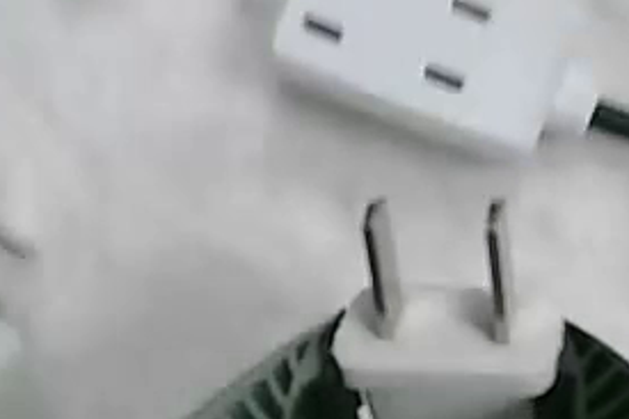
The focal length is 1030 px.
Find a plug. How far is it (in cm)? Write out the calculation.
Location: (449, 362)
Opposite edges: (334, 348), (534, 398)
Size in pixels = √((534 − 334)² + (398 − 348)²) = 206 px
True size ≈ 2.3 cm
Depth = focal length × true size / size in pixels = 1030 × 2.3 / 206 = 11.5 cm
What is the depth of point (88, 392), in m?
0.192
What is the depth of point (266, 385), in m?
0.117
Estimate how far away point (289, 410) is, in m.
0.112
